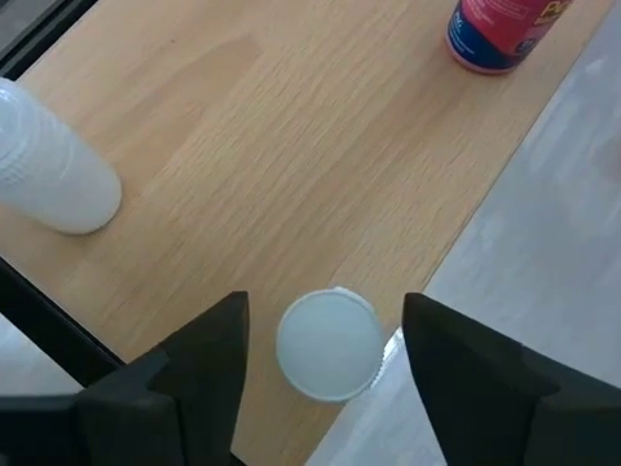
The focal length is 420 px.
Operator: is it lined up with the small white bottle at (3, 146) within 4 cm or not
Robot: no
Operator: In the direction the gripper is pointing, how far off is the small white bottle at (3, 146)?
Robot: 2.3 cm along the approach axis.
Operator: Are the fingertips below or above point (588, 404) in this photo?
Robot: In the photo, the fingertips are above point (588, 404).
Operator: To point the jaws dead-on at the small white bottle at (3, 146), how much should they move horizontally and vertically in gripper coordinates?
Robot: You'd move 9.2 cm left and 3.9 cm up.
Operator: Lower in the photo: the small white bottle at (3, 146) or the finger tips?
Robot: In the photo, the finger tips appear lower than the small white bottle at (3, 146).
